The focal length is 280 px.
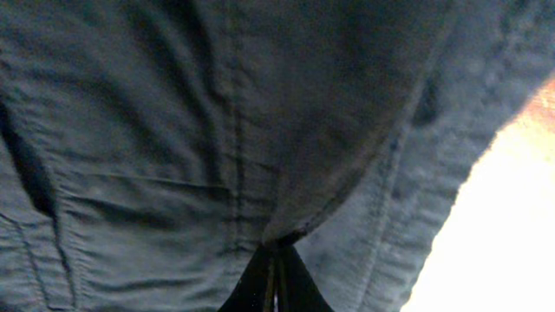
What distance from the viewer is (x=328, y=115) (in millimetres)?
98

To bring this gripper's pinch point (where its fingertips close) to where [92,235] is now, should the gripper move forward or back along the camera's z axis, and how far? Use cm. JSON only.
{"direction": "forward", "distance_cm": 1.8}

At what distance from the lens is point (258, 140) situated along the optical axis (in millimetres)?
99

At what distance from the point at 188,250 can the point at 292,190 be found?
0.162ft

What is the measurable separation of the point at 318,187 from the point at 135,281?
0.09 m

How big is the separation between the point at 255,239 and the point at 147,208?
0.04m

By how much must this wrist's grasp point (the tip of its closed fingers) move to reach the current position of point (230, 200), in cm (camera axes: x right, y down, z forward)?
(-1.6, -1.8, 1.0)

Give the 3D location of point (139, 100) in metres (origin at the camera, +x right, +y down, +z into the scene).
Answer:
(-0.045, -0.018, 0.094)

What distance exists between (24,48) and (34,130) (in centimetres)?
2.7

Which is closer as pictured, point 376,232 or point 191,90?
point 191,90

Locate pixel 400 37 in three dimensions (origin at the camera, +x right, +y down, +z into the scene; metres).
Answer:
(0.039, -0.036, 0.087)

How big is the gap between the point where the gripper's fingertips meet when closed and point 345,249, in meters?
0.04

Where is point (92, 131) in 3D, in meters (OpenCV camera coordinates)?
(-0.063, -0.008, 0.096)

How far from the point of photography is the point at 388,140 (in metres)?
0.10

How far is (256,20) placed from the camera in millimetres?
84

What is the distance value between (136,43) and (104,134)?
0.03m

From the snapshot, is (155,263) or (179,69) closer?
(179,69)

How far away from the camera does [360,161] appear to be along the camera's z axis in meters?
0.10

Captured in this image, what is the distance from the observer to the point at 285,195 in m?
0.11

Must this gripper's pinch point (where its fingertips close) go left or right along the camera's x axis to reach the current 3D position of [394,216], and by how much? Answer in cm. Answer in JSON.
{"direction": "right", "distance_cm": 4.7}

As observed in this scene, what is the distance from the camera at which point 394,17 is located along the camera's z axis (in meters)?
0.08

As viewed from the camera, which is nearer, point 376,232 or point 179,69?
point 179,69

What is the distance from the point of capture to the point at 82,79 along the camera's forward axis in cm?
9.1

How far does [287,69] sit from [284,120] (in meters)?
0.02

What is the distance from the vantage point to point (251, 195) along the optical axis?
10.4cm
